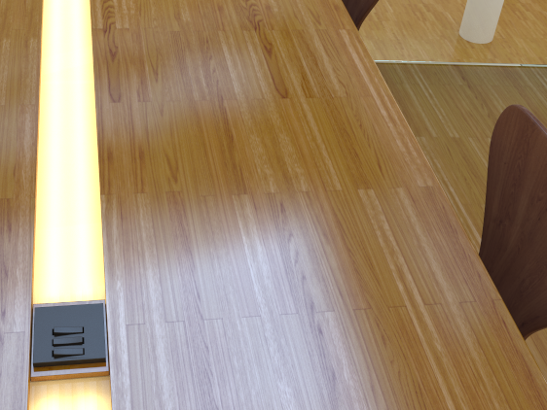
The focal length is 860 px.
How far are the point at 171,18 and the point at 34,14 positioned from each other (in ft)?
0.86

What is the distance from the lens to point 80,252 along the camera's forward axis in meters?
1.18

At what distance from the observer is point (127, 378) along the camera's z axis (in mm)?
1001

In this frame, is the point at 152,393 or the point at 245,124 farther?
the point at 245,124

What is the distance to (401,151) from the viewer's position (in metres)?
1.41

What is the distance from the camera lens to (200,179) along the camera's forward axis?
4.25 ft

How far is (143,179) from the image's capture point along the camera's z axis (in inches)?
50.5

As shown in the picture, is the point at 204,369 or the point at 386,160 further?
the point at 386,160

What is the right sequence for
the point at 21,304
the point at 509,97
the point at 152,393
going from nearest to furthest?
the point at 152,393 → the point at 21,304 → the point at 509,97

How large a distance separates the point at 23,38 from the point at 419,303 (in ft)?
2.91

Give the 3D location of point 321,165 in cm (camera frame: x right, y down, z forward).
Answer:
(8, -6, 135)

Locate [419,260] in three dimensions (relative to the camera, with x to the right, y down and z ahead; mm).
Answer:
(202, 77, 1208)

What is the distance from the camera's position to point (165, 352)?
3.40 feet

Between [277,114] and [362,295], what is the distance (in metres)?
0.43

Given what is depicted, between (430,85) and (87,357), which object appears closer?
(87,357)

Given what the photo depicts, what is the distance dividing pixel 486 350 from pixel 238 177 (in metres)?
0.44

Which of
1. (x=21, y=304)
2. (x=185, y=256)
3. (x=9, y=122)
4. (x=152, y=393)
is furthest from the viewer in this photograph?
(x=9, y=122)

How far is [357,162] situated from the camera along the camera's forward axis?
1.37m

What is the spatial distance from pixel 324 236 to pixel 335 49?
1.77 ft

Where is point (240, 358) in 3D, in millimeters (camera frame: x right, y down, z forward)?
(-39, 185, 1042)

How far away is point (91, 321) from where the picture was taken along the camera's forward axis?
1.07m

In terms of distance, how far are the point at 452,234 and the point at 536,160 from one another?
0.66ft

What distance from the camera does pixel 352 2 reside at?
2.10m
